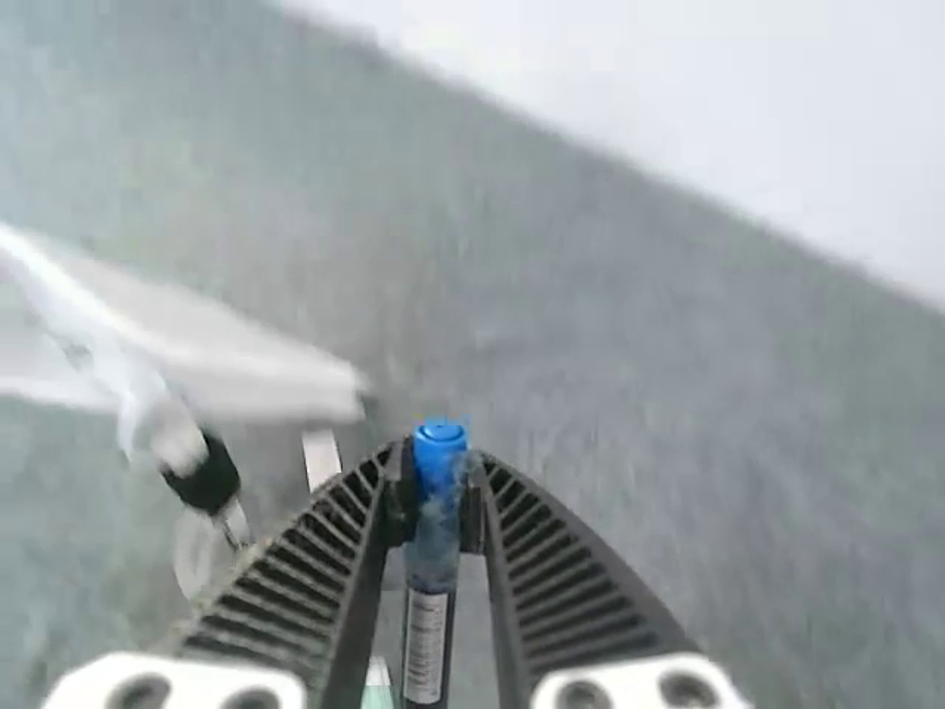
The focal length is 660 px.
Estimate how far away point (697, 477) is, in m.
0.343
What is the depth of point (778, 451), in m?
0.357
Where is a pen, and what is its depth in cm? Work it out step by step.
Pixel: (425, 637)
Opposite edges: (407, 563), (458, 566)
Span in the image = √((458 − 407)² + (566 − 563)²) = 51 px
Physical span ≈ 1.0 cm
Depth = focal length × physical span ÷ span in the image = 660 × 1.0 ÷ 51 = 12.9 cm
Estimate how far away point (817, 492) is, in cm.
34.3
